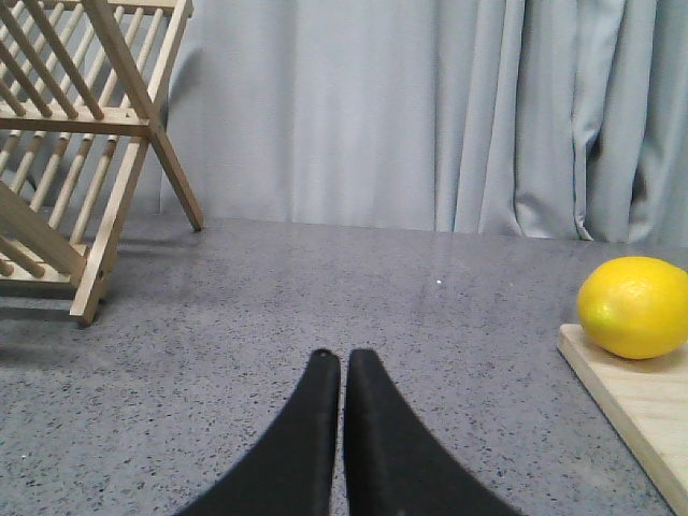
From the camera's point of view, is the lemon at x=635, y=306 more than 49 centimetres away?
no

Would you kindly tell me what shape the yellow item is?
Rounded oval

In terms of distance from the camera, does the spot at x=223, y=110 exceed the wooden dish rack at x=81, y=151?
yes

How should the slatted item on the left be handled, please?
Grip its frame and keep it steady

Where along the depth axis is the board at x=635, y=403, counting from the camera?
30 centimetres

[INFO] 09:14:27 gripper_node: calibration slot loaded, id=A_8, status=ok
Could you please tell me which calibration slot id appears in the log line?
The calibration slot id is A_8.

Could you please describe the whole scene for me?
A speckled grey countertop stretches back to a pale grey curtain. A slatted wooden rack stands on the left, and a yellow lemon rests on a light wooden board on the right. The dark tips of a gripper reach in from the bottom of the view.

